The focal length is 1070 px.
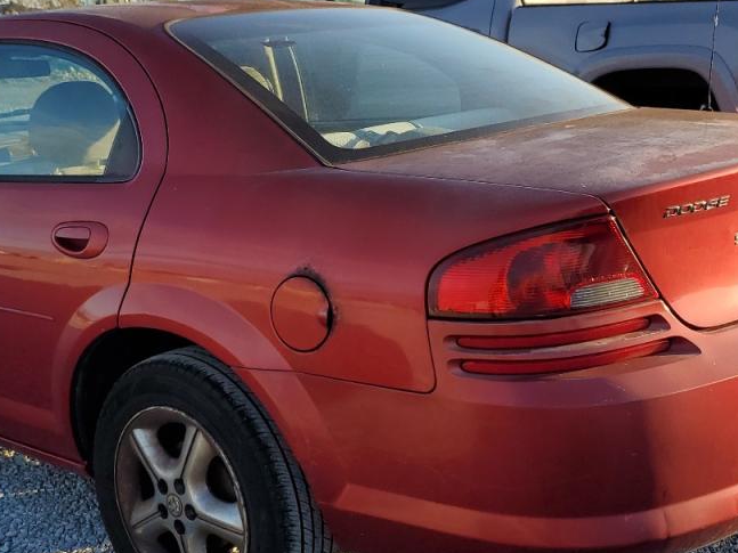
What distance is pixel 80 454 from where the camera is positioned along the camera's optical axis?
3.01 m

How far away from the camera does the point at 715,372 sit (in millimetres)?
2230

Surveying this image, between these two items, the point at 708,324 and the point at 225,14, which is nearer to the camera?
the point at 708,324

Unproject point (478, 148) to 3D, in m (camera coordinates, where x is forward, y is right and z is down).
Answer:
(2.66, 0.26, -0.31)

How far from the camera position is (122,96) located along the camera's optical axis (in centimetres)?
288

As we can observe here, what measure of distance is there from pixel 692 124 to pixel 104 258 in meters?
1.59

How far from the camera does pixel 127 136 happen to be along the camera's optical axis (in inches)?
111

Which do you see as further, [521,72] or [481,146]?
[521,72]

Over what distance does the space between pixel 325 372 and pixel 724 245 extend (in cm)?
89

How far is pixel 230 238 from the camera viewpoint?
8.14 ft

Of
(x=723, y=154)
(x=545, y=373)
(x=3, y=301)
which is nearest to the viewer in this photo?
(x=545, y=373)

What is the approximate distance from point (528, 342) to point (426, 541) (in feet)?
1.65

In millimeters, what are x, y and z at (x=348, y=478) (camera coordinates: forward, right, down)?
(2353, -46, 443)

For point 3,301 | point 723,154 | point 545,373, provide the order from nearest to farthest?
point 545,373 < point 723,154 < point 3,301

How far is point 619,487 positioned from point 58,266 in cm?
156

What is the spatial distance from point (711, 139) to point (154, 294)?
55.3 inches

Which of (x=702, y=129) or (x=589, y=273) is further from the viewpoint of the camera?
(x=702, y=129)

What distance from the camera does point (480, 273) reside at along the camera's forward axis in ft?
7.04

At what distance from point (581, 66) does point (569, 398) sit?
5.16m

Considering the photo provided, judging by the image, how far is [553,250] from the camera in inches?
84.4

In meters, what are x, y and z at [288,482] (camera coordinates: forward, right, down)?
(2.45, -0.19, 0.48)

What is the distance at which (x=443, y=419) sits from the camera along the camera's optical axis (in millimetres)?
2182

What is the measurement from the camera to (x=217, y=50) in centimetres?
292
